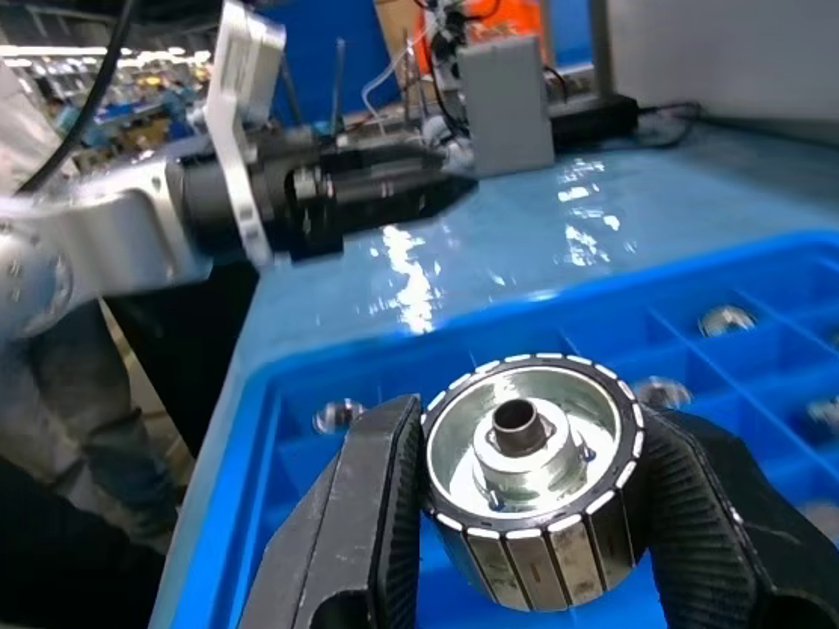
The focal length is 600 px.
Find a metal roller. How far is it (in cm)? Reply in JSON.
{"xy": [536, 436], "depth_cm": 8.3}
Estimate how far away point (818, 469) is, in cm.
19.4
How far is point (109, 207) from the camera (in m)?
0.262
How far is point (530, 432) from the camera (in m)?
0.083
